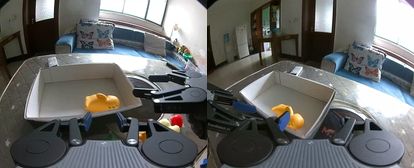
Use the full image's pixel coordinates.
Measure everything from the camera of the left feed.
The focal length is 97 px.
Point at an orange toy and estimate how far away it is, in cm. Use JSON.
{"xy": [102, 102], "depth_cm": 24.2}
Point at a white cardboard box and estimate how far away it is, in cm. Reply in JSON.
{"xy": [32, 93], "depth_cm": 20.3}
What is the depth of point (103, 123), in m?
0.252
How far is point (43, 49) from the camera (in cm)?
181.2
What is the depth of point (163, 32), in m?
2.148
